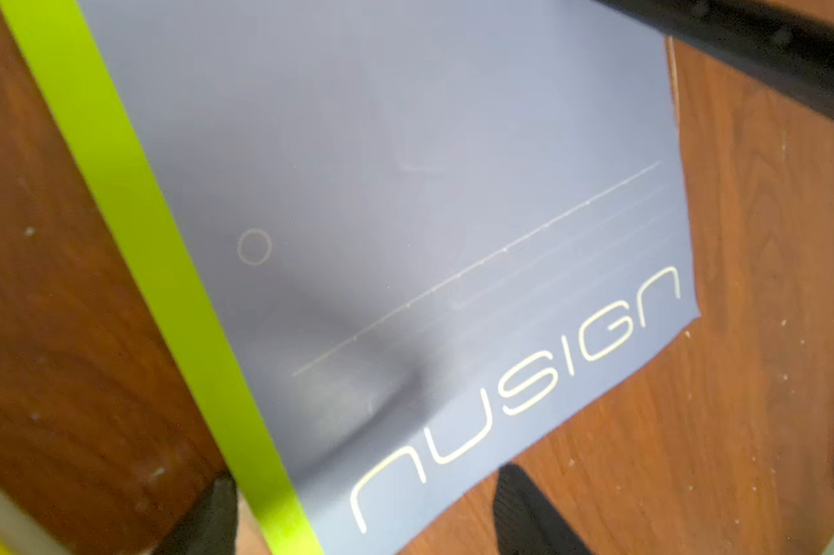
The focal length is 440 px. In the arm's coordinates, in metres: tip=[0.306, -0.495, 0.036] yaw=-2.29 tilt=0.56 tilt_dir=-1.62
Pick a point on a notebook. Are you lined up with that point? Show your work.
Notebook: pixel (400, 133)
Spot straight below the gripper: (350, 440)
Offset right in the picture ≈ 0.012 m
Offset up in the picture ≈ 0.069 m
Picture right, in the arm's axes = (cos(yaw), sin(yaw)) = (cos(-2.29), sin(-2.29)) = (-0.659, -0.752)
Picture up, in the arm's axes = (-sin(yaw), cos(yaw)) = (0.752, -0.659)
Move = offset right · picture right + offset up · picture up = 0.012 · (-0.659, -0.752) + 0.069 · (0.752, -0.659) = (0.044, -0.054) m
Goal = tip + move = (0.306, -0.495) + (0.044, -0.054) = (0.350, -0.549) m
Distance to move = √(0.044² + (-0.054)²) = 0.070 m
Lined up (within 0.02 m)? 0.070 ≥ 0.02, so no
